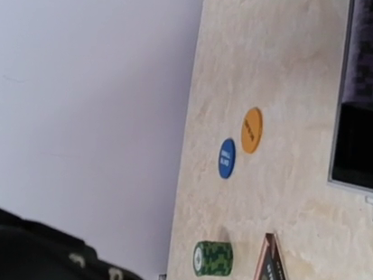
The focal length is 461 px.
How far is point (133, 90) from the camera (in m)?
0.746
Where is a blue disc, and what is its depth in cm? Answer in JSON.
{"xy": [227, 156], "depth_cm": 55.6}
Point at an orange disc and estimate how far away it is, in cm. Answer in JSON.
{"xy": [252, 129], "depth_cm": 49.2}
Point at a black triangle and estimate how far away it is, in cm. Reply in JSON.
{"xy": [272, 271], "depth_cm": 41.0}
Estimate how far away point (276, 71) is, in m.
0.455
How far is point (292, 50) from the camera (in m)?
0.427
